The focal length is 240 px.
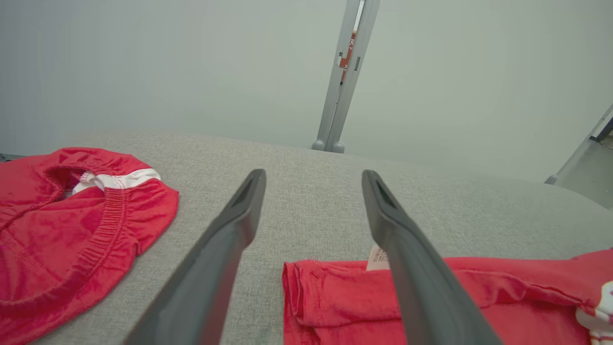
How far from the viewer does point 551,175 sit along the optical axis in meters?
0.918

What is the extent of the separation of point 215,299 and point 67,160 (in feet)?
0.985

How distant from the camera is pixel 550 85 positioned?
27.71 inches

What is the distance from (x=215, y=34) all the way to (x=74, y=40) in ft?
1.097

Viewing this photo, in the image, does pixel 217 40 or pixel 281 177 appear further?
pixel 217 40

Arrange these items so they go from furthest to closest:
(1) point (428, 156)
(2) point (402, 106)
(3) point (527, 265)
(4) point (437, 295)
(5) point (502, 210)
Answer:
(1) point (428, 156) → (2) point (402, 106) → (5) point (502, 210) → (3) point (527, 265) → (4) point (437, 295)

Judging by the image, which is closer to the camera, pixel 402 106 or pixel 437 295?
pixel 437 295

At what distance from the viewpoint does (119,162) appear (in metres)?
0.246

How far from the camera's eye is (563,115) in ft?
2.518

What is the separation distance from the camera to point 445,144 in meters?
0.787

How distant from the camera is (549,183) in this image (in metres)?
0.926

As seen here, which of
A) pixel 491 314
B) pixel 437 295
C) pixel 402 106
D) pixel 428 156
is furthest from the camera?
pixel 428 156

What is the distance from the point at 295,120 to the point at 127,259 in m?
0.572

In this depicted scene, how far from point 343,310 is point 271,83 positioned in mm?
583

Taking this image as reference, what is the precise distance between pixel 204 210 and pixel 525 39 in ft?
2.973

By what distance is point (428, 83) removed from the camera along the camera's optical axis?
67.1 cm

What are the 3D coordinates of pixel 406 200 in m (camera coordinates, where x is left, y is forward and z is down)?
(-0.139, 0.322, 0.049)

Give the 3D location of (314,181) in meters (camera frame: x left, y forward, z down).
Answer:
(-0.012, 0.319, 0.023)

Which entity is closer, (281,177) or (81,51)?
(281,177)

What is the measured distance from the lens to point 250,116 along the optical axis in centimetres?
68.0

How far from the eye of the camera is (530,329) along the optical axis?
0.187 meters

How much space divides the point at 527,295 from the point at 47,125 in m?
1.046

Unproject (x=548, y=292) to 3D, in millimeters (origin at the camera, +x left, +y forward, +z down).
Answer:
(-212, 192, 112)
